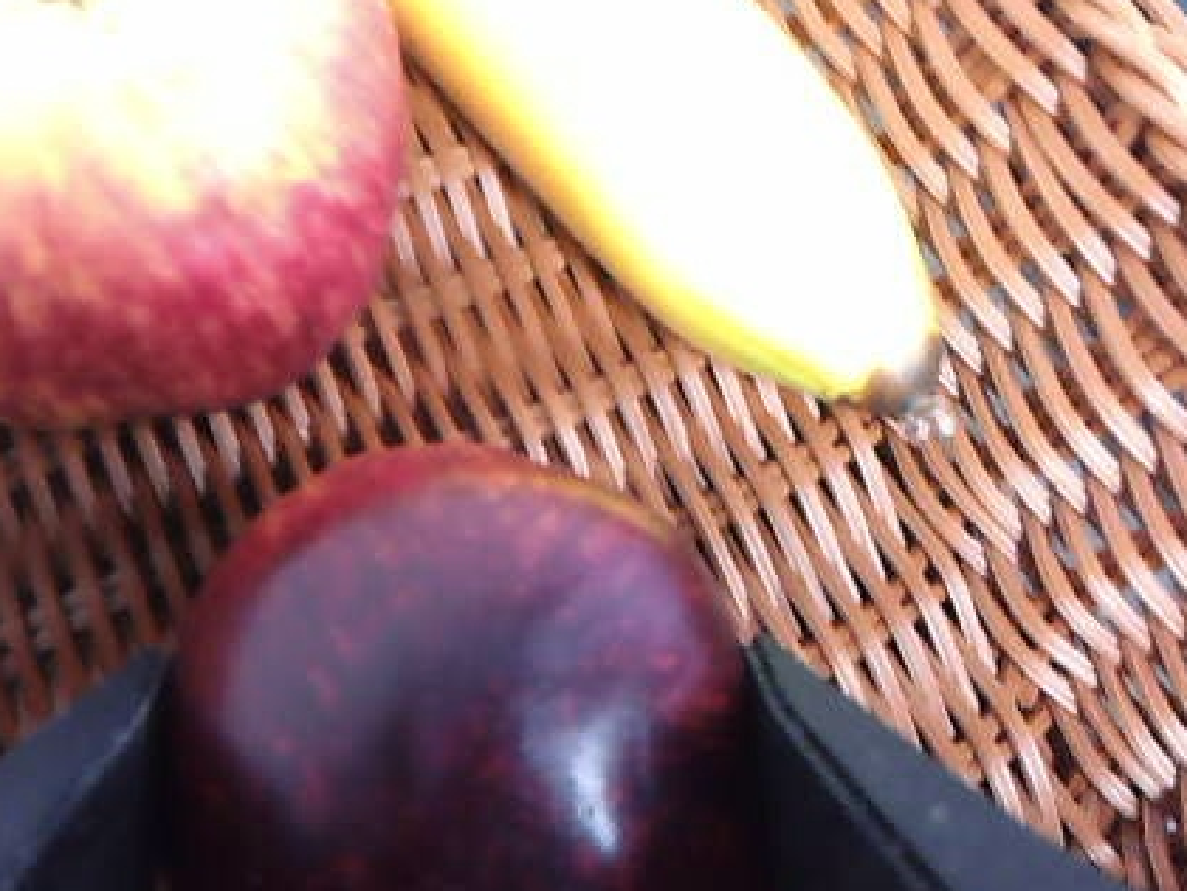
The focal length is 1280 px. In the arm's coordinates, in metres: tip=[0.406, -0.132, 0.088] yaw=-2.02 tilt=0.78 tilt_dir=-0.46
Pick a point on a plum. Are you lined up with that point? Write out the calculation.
Plum: at (469, 748)
Going straight down, the gripper lands at: (474, 681)
Gap right in the image ≈ -0.001 m
Gap up in the image ≈ -0.010 m
Image right, in the arm's axes = (cos(yaw), sin(yaw)) = (cos(-2.02), sin(-2.02)) = (-0.434, -0.901)
Image up, in the arm's axes = (-sin(yaw), cos(yaw)) = (0.901, -0.434)
Move = gap right × image right + gap up × image up = -0.001 × (-0.434, -0.901) + (-0.010) × (0.901, -0.434) = (-0.009, 0.005) m
Goal = tip + move = (0.406, -0.132) + (-0.009, 0.005) = (0.397, -0.127) m
Distance to move = √((-0.009)² + 0.005²) = 0.010 m
Lined up (within 0.02 m)? 0.010 < 0.02, so yes
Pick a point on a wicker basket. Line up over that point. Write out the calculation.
Wicker basket: at (1120, 260)
Going straight down, the gripper lands at: (474, 681)
Gap right in the image ≈ 0.078 m
Gap up in the image ≈ 0.051 m
Image right, in the arm's axes = (cos(yaw), sin(yaw)) = (cos(-2.02), sin(-2.02)) = (-0.434, -0.901)
Image up, in the arm's axes = (-sin(yaw), cos(yaw)) = (0.901, -0.434)
Move = gap right × image right + gap up × image up = 0.078 × (-0.434, -0.901) + 0.051 × (0.901, -0.434) = (0.012, -0.092) m
Goal = tip + move = (0.406, -0.132) + (0.012, -0.092) = (0.418, -0.224) m
Distance to move = √(0.012² + (-0.092)²) = 0.093 m
Lined up to begin with (within 0.02 m)? 0.093 ≥ 0.02, so no
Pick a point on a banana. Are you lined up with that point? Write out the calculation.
Banana: at (585, 35)
Going straight down, the gripper lands at: (474, 681)
Gap right in the image ≈ 0.015 m
Gap up in the image ≈ 0.079 m
Image right, in the arm's axes = (cos(yaw), sin(yaw)) = (cos(-2.02), sin(-2.02)) = (-0.434, -0.901)
Image up, in the arm's axes = (-sin(yaw), cos(yaw)) = (0.901, -0.434)
Move = gap right × image right + gap up × image up = 0.015 × (-0.434, -0.901) + 0.079 × (0.901, -0.434) = (0.065, -0.048) m
Goal = tip + move = (0.406, -0.132) + (0.065, -0.048) = (0.471, -0.180) m
Distance to move = √(0.065² + (-0.048)²) = 0.081 m
Lined up (within 0.02 m)? 0.081 ≥ 0.02, so no
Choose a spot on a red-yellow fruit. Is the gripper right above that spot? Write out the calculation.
Red-yellow fruit: at (80, 91)
Going straight down, the gripper lands at: (474, 681)
Gap right in the image ≈ -0.038 m
Gap up in the image ≈ 0.053 m
Image right, in the arm's axes = (cos(yaw), sin(yaw)) = (cos(-2.02), sin(-2.02)) = (-0.434, -0.901)
Image up, in the arm's axes = (-sin(yaw), cos(yaw)) = (0.901, -0.434)
Move = gap right × image right + gap up × image up = -0.038 × (-0.434, -0.901) + 0.053 × (0.901, -0.434) = (0.064, 0.011) m
Goal = tip + move = (0.406, -0.132) + (0.064, 0.011) = (0.470, -0.121) m
Distance to move = √(0.064² + 0.011²) = 0.065 m
Lined up (within 0.02 m)? 0.065 ≥ 0.02, so no
